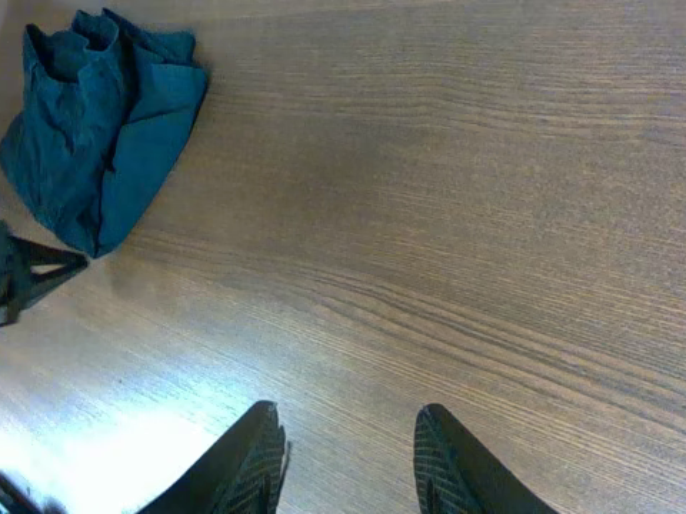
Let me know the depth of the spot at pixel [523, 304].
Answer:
31.1 cm
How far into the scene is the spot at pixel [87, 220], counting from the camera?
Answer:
51.0 cm
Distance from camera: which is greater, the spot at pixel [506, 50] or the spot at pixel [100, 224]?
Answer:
the spot at pixel [100, 224]
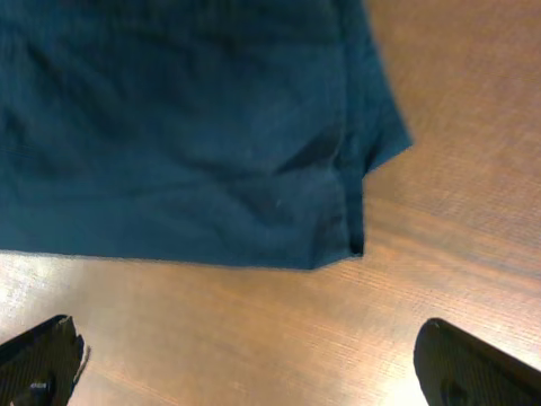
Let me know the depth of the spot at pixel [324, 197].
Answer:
25.5 cm
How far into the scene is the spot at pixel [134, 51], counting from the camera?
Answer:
27.2 cm
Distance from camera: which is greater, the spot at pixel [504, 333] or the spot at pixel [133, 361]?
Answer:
the spot at pixel [133, 361]
